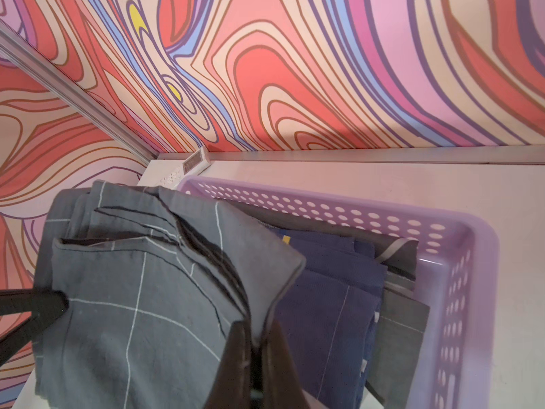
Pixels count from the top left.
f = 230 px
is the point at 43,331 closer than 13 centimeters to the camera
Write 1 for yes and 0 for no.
0
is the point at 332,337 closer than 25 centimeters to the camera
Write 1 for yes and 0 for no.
1
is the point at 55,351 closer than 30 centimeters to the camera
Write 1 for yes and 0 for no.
1
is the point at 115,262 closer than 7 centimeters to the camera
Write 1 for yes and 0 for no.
0
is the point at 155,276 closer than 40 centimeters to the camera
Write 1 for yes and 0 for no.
1
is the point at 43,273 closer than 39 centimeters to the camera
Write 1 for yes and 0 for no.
1
